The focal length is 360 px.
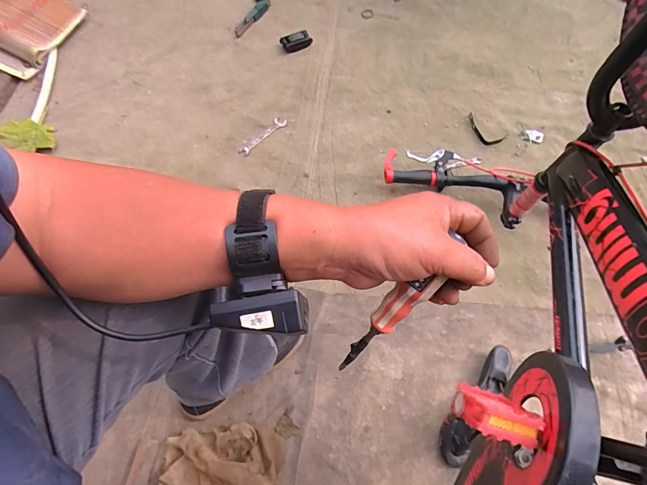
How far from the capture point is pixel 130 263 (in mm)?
249

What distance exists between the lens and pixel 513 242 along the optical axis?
2.602 feet

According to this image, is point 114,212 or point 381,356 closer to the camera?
point 114,212

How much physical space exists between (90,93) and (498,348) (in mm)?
1211

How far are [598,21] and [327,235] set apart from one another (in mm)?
1218

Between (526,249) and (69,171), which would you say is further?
(526,249)

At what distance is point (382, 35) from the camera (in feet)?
3.326

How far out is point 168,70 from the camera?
1.008 metres

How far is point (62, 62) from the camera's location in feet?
3.325

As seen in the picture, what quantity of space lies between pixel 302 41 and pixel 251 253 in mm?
924

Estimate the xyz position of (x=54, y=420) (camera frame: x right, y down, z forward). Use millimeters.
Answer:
(-235, 155, 313)

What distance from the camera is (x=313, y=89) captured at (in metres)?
0.962

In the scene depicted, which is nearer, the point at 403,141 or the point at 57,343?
the point at 57,343

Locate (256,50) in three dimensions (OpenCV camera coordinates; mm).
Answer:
(-196, -558, 1046)

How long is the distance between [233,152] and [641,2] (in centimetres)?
79.5

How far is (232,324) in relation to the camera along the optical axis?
0.264 metres

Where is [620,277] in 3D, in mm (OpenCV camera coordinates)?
(331, 39, 401)

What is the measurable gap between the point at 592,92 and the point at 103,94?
1131 mm

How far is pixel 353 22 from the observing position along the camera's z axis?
1.007 m

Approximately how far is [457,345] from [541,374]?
36.0cm

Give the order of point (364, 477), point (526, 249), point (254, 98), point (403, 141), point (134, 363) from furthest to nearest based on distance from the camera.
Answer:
point (254, 98) > point (403, 141) > point (526, 249) > point (364, 477) > point (134, 363)

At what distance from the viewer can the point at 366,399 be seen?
2.291 ft

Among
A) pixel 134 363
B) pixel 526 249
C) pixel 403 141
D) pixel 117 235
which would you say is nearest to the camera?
pixel 117 235
